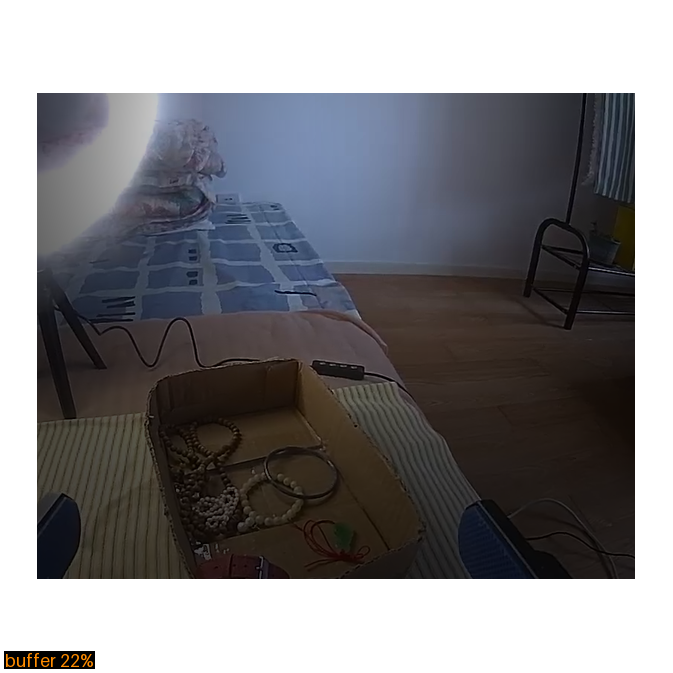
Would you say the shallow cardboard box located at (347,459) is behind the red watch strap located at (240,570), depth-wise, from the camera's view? yes
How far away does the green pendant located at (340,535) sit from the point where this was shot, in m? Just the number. 0.35
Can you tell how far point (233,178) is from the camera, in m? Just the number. 1.65
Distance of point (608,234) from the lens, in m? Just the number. 1.80
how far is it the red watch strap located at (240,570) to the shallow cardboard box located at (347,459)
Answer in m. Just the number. 0.18
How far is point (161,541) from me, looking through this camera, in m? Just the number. 0.33
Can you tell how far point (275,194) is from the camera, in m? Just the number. 1.73
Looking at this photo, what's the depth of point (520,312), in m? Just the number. 1.76
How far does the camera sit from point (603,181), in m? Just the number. 1.58
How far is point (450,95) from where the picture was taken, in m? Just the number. 1.69
